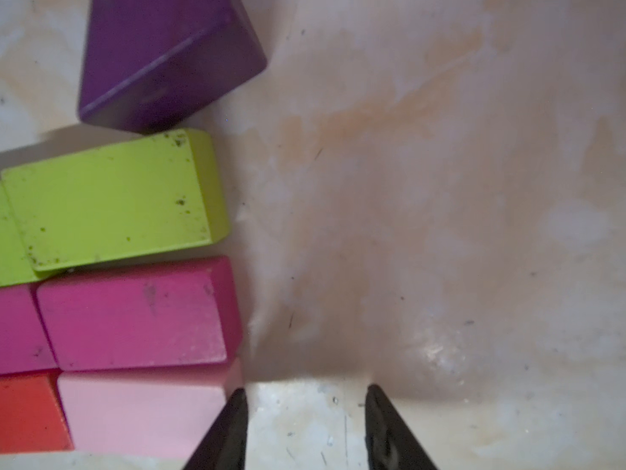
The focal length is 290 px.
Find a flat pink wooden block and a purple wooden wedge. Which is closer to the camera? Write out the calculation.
Flat pink wooden block: at (142, 415), depth ~ 9.7 cm
Purple wooden wedge: at (164, 60), depth ~ 5.9 cm
Depths: 5.9 < 9.7
Answer: purple wooden wedge
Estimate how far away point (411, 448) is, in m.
0.072
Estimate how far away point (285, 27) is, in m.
0.081
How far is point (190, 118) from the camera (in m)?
0.088
